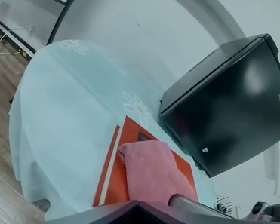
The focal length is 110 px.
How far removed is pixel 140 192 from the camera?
12.4 centimetres

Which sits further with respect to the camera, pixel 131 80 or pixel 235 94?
pixel 131 80

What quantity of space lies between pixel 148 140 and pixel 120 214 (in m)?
0.167

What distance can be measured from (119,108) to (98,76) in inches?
5.10

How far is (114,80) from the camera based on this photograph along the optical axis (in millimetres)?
396

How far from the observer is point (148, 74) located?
0.917 meters

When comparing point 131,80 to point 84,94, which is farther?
point 131,80

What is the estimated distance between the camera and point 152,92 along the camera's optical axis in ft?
2.073

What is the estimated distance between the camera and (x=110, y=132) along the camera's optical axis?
0.214 meters

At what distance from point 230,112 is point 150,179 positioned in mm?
344

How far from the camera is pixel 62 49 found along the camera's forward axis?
0.307 meters

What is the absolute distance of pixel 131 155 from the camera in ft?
0.513

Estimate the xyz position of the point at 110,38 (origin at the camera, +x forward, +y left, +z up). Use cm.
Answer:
(86.4, 22.3, 59.0)

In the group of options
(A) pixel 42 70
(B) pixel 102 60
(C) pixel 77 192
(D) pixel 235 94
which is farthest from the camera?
(B) pixel 102 60

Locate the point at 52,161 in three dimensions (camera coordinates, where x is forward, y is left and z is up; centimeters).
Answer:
(11.0, 10.9, -5.4)

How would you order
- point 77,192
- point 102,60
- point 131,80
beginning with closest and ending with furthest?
point 77,192
point 102,60
point 131,80

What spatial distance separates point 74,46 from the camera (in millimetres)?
376

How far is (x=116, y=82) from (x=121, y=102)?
0.104 m

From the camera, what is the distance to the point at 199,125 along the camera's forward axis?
1.173 ft

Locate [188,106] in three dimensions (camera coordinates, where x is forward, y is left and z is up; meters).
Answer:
(0.352, -0.151, 0.023)

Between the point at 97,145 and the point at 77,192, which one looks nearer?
the point at 77,192

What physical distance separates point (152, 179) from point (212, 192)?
45.7 centimetres

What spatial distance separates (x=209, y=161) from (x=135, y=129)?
376 millimetres
